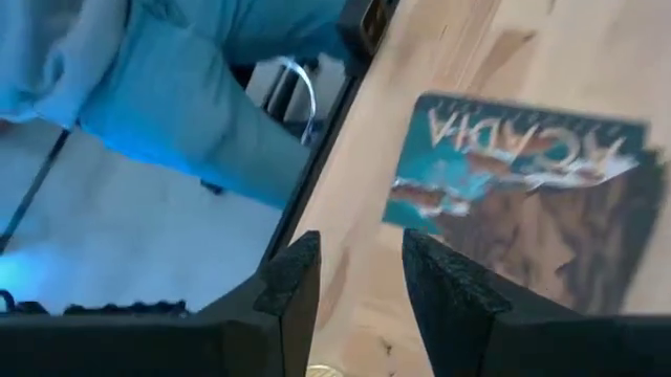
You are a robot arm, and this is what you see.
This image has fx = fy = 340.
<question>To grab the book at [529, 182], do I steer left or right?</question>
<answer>For the book at [529, 182], it's right.</answer>
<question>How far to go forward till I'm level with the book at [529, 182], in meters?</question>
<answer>Approximately 0.10 m.</answer>
